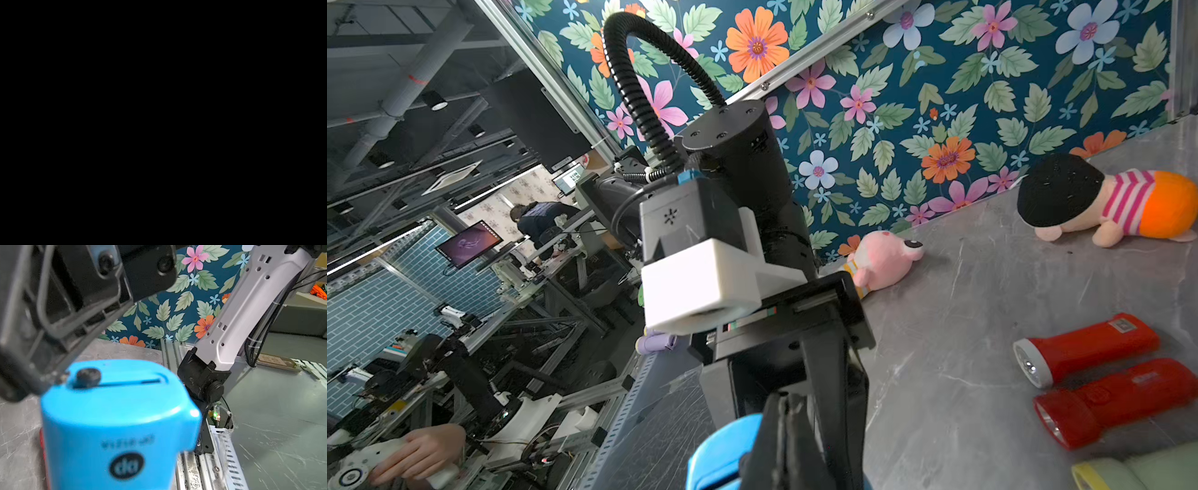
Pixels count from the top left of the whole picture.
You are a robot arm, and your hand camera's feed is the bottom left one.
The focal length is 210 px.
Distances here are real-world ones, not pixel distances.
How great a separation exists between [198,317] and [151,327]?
16.0 centimetres

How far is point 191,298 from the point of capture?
0.70m

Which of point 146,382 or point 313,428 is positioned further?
point 313,428

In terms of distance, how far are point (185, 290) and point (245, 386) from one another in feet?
1.09

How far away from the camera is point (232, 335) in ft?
1.25

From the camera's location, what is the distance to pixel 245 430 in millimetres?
558

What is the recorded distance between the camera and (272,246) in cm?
34.1

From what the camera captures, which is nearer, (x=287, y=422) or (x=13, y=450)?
(x=13, y=450)

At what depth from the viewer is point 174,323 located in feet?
2.45

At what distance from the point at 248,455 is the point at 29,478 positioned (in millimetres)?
440

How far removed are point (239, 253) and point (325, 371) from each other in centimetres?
56.7

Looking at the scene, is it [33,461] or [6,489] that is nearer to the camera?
[6,489]

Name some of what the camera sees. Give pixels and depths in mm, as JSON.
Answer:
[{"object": "black stud", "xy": [88, 377], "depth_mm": 54}]

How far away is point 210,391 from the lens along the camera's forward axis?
42.2 cm

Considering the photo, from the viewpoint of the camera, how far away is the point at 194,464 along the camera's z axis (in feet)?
1.42

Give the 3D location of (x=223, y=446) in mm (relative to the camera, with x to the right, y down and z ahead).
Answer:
(120, 160, 492)

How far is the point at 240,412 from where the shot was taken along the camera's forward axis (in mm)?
608

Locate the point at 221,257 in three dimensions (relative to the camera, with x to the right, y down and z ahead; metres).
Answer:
(0.154, -0.297, 0.652)
